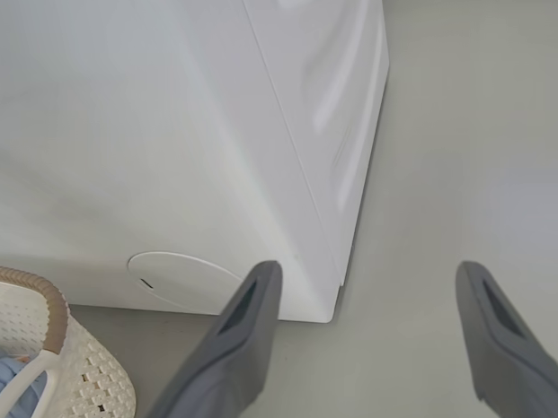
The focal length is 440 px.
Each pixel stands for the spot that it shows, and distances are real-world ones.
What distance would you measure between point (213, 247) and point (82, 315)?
10.18 inches

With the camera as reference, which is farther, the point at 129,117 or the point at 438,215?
the point at 438,215

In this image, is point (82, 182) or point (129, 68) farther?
point (82, 182)

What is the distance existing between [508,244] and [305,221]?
0.211m

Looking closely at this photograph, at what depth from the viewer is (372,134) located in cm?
50.5

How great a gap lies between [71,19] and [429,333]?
328mm

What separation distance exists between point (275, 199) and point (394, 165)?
0.885ft

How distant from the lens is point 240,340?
0.264 feet

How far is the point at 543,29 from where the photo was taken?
569 millimetres

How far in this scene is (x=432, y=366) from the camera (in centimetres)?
34.5

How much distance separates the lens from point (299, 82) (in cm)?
28.8

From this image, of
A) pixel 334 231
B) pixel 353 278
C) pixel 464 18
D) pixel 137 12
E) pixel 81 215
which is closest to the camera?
pixel 137 12

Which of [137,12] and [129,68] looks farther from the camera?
[129,68]

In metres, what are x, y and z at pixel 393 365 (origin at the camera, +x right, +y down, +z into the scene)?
(0.094, 0.130, 0.357)

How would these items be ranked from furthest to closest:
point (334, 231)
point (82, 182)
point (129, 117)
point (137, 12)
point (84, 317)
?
point (84, 317) > point (334, 231) > point (82, 182) > point (129, 117) > point (137, 12)

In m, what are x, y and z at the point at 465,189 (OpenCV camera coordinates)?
(0.196, -0.020, 0.441)

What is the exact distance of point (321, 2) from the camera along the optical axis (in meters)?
0.321

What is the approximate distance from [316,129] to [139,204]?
129mm

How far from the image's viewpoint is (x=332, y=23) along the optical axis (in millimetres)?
349

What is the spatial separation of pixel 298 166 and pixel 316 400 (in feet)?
0.649

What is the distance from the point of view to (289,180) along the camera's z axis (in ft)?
0.925

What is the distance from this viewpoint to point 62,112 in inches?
9.43

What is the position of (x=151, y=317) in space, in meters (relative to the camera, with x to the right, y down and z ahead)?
(-0.126, 0.108, 0.470)
